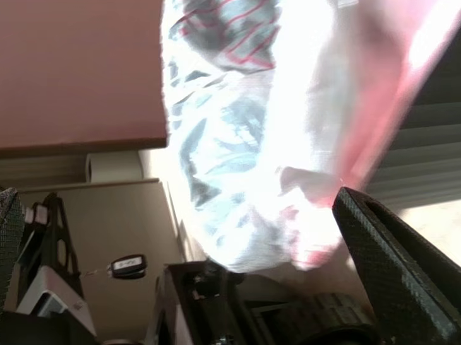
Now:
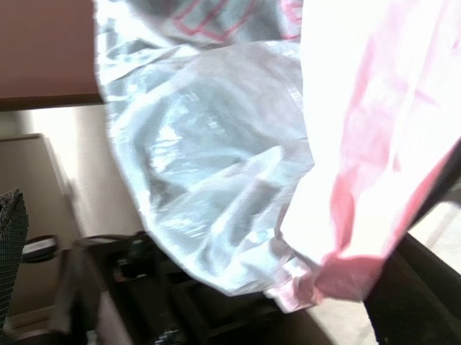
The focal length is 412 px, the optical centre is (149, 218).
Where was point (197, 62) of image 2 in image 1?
[236, 83]
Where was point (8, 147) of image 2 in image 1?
[130, 190]
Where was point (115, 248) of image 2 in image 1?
[193, 268]
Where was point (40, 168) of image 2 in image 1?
[157, 208]
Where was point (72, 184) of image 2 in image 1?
[185, 224]
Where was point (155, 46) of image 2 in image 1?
[208, 75]
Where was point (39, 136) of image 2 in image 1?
[157, 180]
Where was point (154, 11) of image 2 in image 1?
[209, 46]
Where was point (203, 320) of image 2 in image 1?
out of view
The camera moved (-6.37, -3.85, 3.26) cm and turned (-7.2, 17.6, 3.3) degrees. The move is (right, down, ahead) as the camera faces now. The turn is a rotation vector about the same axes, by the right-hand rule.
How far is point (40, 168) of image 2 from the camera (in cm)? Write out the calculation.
Same point in image 1: (157, 208)
Lens distortion: small
Without the rotation = (157, 208) rotated by (7.2, -17.6, -3.3) degrees = (24, 157)
Disparity in x = 24 − 40 = -16 px
Pixels from centre = 24 − 149 = -125 px
Depth = (focal length × move right − pixels from centre × move ahead) / disparity = (412 × (-6.37) − (-125) × 3.26) / (-16) = (-2624.44 − (-407.5)) / (-16) = -2216.94 / (-16) = 138.6 cm
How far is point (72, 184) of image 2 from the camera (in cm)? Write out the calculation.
Same point in image 1: (185, 224)
Lens distortion: small
Without the rotation = (185, 224) rotated by (7.2, -17.6, -3.3) degrees = (55, 173)
Disparity in x = 55 − 72 = -17 px
Pixels from centre = 55 − 149 = -94 px
Depth = (focal length × move right − pixels from centre × move ahead) / disparity = (412 × (-6.37) − (-94) × 3.26) / (-17) = (-2624.44 − (-306.44)) / (-17) = -2318 / (-17) = 136.4 cm
